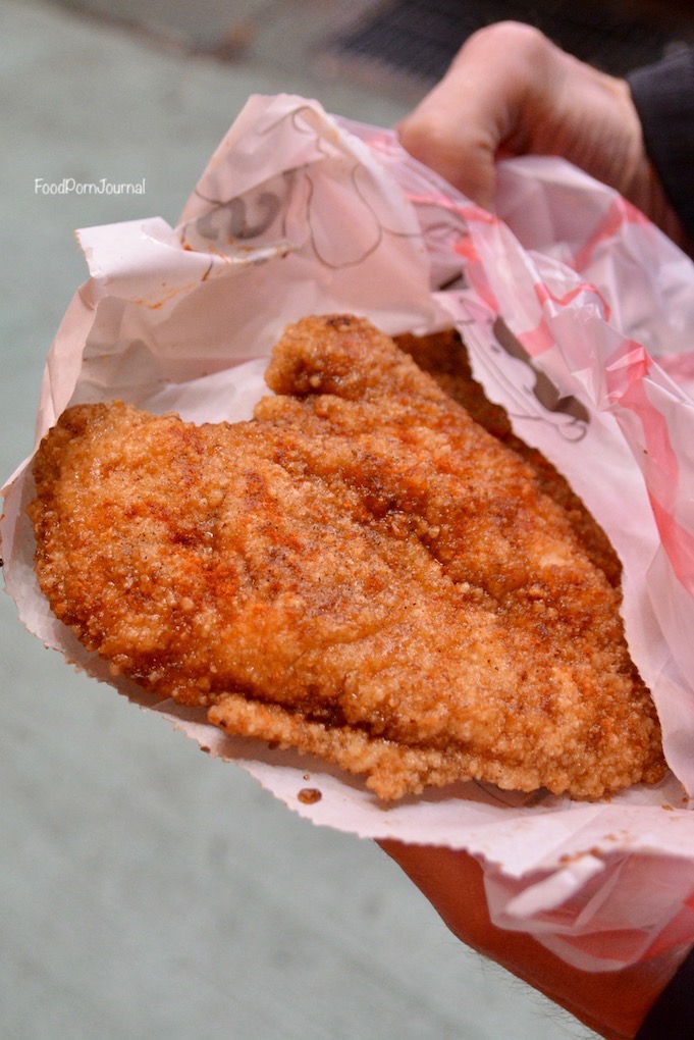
[request] how wide would u say the fried chicken cutlet is
[reply] 11.5 centimeters
[request] Checking: how far is the fried chicken cutlet from my camera right now?
[reply] 37.1 centimeters
